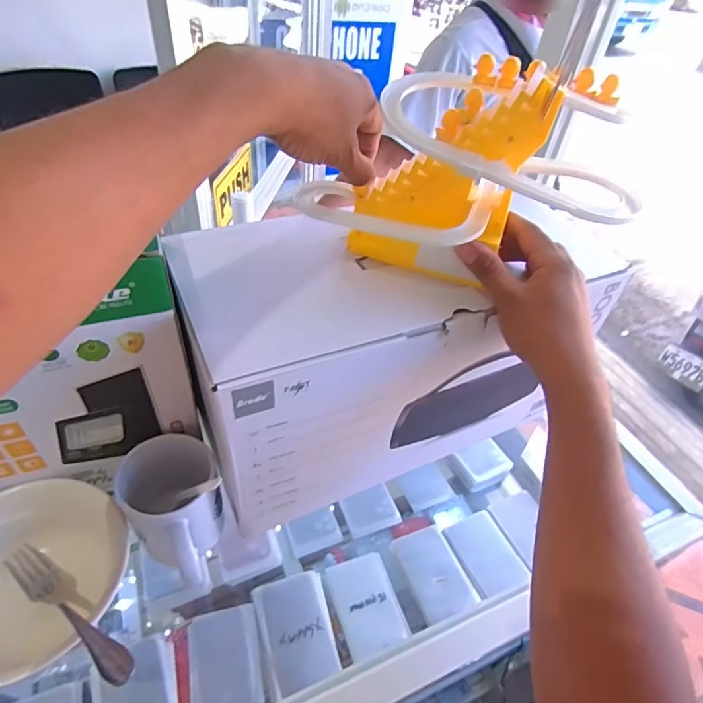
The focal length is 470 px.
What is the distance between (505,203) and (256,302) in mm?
214

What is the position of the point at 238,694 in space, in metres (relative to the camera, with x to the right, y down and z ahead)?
(-0.136, 0.413, 0.564)

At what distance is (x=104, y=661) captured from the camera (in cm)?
31.3

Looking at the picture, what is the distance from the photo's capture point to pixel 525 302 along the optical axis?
354 millimetres

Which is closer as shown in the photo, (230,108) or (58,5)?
(230,108)

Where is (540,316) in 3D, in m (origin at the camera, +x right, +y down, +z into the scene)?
(0.141, -0.026, 0.348)

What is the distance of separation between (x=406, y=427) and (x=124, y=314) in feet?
0.866

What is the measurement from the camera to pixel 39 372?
1.160ft

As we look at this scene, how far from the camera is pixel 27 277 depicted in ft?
0.608

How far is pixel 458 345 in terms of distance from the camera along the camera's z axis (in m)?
0.401

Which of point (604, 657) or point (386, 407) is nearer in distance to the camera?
point (604, 657)

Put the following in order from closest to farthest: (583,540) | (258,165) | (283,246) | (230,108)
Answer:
1. (230,108)
2. (583,540)
3. (283,246)
4. (258,165)

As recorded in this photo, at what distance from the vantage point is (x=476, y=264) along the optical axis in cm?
38.1

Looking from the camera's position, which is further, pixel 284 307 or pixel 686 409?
pixel 686 409

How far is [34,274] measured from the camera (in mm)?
187

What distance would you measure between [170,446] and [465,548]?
0.505 metres

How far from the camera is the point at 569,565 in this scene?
1.049 feet

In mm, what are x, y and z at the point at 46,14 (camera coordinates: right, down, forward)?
(-1335, -1474, 2050)

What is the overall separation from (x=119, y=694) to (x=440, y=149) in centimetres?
68.3

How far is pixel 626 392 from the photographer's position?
2082 mm

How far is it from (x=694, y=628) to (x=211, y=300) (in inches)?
72.09

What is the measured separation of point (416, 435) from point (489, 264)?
18.6 centimetres

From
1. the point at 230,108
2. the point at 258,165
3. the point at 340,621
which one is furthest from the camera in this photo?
the point at 258,165
